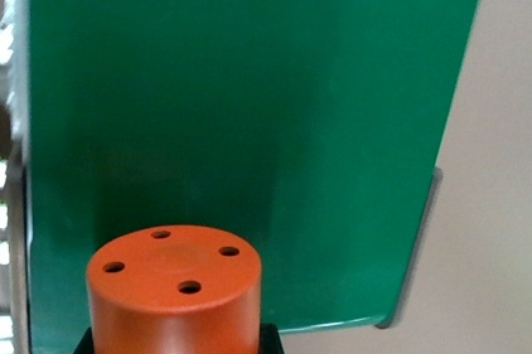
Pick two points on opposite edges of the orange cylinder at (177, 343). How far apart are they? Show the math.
Real span ≈ 4.1 cm
Edge pixels: (93, 343), (259, 343)
Span in pixels = 259 - 93 = 166 px
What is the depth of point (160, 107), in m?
0.152
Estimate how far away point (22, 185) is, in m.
0.150
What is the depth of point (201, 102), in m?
0.155
